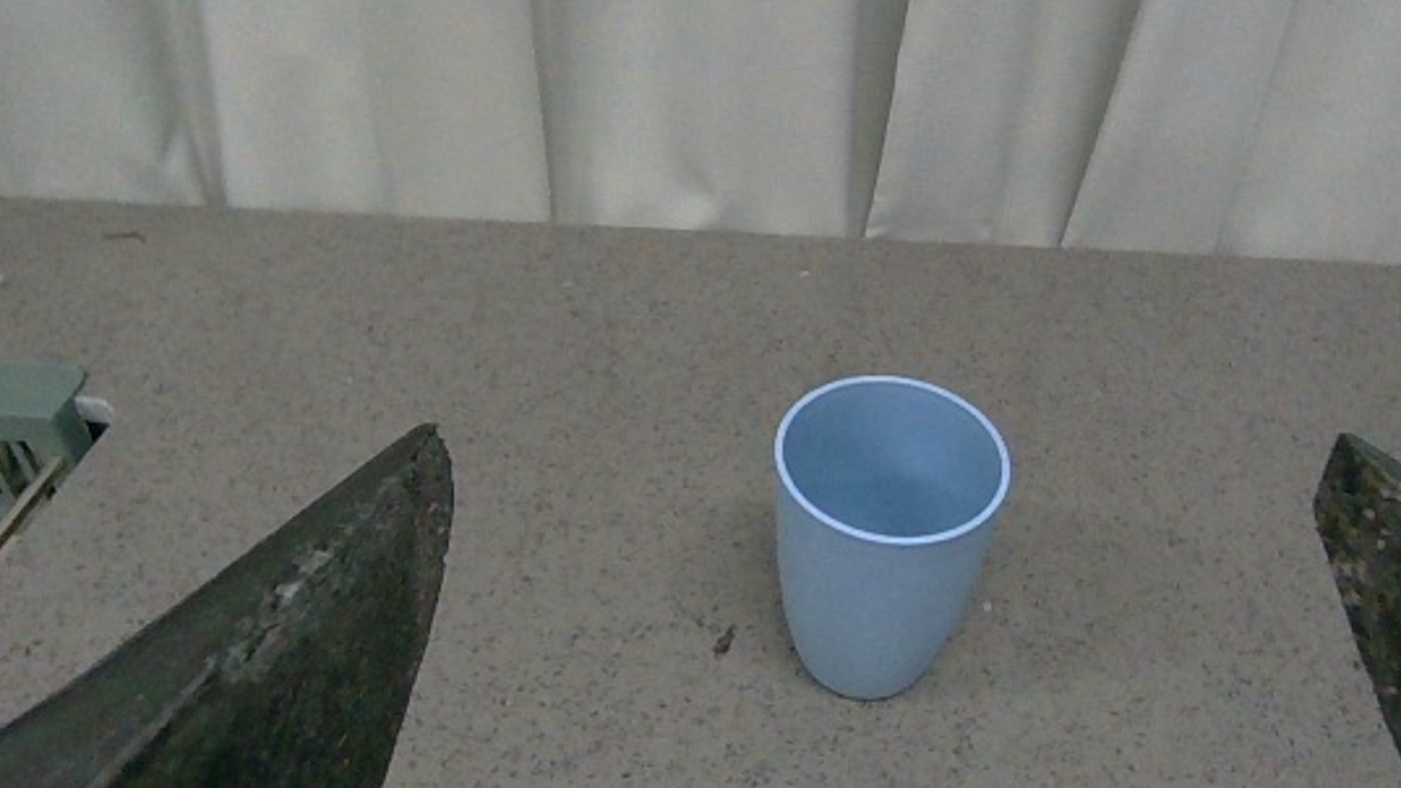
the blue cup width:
6.9 centimetres.
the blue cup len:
11.5 centimetres.
